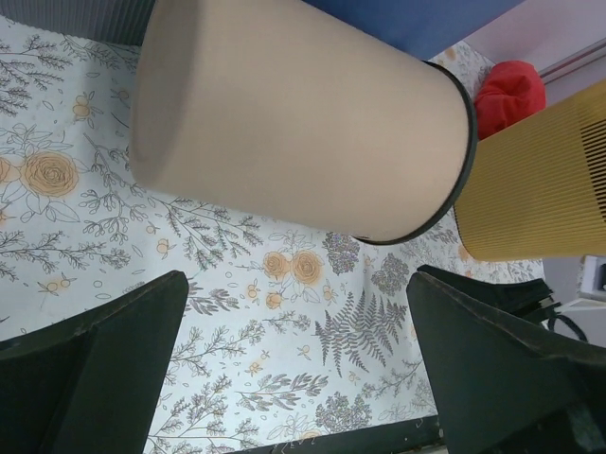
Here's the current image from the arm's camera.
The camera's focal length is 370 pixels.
In the pointing direction, the distance still to close between the jaws and the tan container at <275, 111> is 4.3 inches.
To bring the tool in line with the tan container at <275, 111>, nudge it left.
